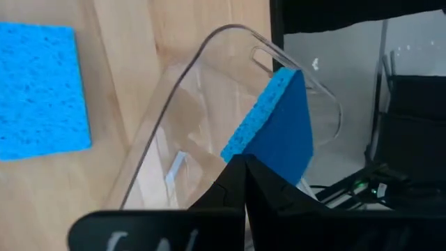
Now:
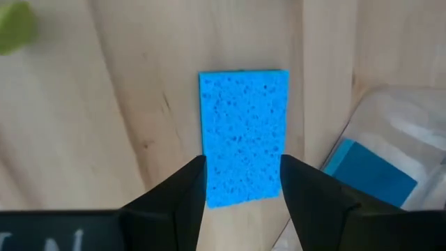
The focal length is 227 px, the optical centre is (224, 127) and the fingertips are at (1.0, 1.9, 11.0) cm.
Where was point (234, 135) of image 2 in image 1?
[19, 83]
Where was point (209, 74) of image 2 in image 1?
out of view
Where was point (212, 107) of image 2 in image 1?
out of view
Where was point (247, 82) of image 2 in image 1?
[23, 32]
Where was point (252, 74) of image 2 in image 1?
[26, 25]
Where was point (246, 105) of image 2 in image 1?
[26, 55]
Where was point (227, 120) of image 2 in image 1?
[6, 68]
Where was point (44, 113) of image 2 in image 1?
out of view
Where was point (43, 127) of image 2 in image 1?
out of view
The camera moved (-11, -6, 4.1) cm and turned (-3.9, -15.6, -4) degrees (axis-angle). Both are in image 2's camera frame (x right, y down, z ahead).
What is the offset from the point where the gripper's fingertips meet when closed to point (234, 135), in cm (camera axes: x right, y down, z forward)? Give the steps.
Same point in image 1: (19, 83)
Lens distortion: small
With the camera's turn undone = (19, 83) rotated by (3.9, 15.6, 4) degrees = (112, 66)
Parallax in x = 112 − 234 = -122 px
Pixels from centre = 112 − 224 = -112 px
Depth = (focal length × move right − pixels from centre × move ahead) / parallax = (227 × (-11) − (-112) × 4.1) / (-122) = (-2497 − (-459.2)) / (-122) = -2037.8 / (-122) = 16.7 cm
Right of the camera = (x − centre x) × depth / focal length = (234 − 224) × 16.7 / 227 = 0.7 cm
Down from the camera = (y − centre y) × depth / focal length = (135 − 127) × 16.7 / 227 = 0.6 cm
From the fingertips = (right, down, depth) − fingertips = (0.7, 0.6, 16.7) − (1.0, 1.9, 11.0) = (-0.3, -1.3, 5.7) cm
Between the fingers? no
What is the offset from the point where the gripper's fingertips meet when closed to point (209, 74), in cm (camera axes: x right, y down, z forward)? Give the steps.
Same point in image 1: out of view, so can't triangulate
Depth by eye ≈ 14.7 cm
Right of the camera = (x − centre x) × depth / focal length = (209 − 224) × 14.7 / 227 = -1.0 cm
Down from the camera = (y − centre y) × depth / focal length = (74 − 127) × 14.7 / 227 = -3.4 cm
From the fingertips = (right, down, depth) − fingertips = (-1.0, -3.4, 14.7) − (1.0, 1.9, 11.0) = (-2.0, -5.3, 3.7) cm
Between the fingers? no
